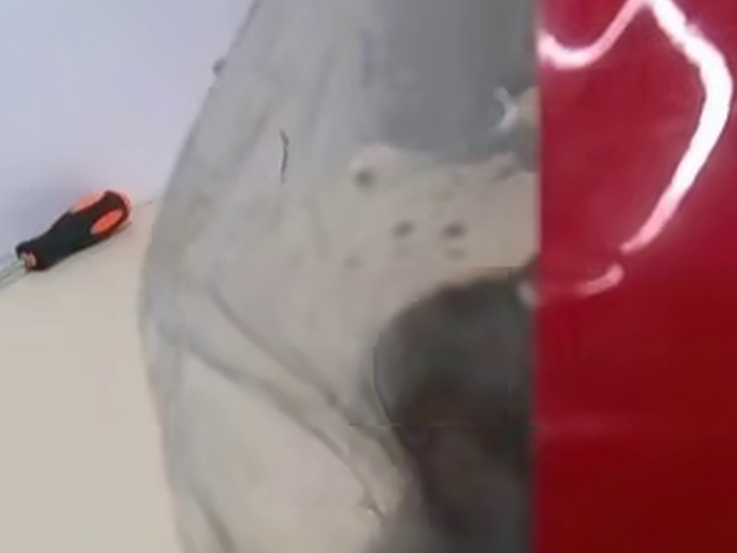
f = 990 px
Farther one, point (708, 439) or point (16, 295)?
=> Point (16, 295)
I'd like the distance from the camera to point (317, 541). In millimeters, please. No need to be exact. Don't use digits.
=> One hundred sixty-five millimetres
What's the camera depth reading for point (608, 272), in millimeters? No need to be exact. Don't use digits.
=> Eighty-six millimetres
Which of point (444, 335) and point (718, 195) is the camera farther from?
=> Point (444, 335)
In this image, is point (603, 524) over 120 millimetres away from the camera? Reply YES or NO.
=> NO
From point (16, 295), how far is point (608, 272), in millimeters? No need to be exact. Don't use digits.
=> Five hundred sixty-three millimetres
